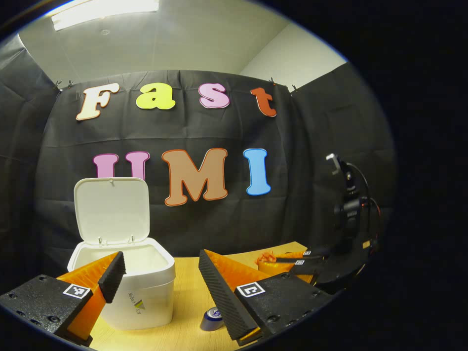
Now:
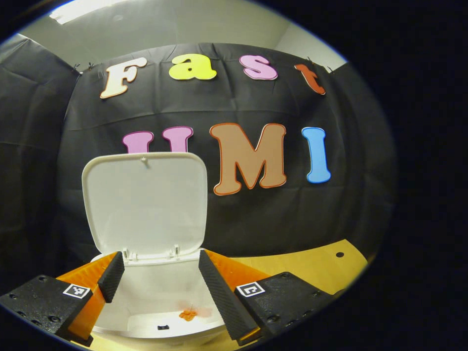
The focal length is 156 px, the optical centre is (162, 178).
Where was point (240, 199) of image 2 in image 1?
[188, 208]
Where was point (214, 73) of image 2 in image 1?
[173, 103]
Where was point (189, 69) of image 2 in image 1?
[153, 98]
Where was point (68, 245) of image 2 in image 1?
[43, 248]
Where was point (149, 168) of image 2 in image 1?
[114, 186]
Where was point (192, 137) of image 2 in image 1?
[149, 160]
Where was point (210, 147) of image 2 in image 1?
[162, 168]
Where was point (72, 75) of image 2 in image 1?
[53, 92]
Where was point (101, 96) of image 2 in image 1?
[77, 117]
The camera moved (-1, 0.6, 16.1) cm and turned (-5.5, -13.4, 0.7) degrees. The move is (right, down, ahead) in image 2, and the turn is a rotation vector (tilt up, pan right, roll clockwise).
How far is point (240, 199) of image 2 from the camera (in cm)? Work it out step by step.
In image 1: (188, 208)
Lens distortion: too large to triangulate
Estimated depth ≈ 54.8 cm
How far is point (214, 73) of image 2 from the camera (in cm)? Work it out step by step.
In image 1: (173, 103)
Lens distortion: too large to triangulate
Estimated depth ≈ 53.5 cm
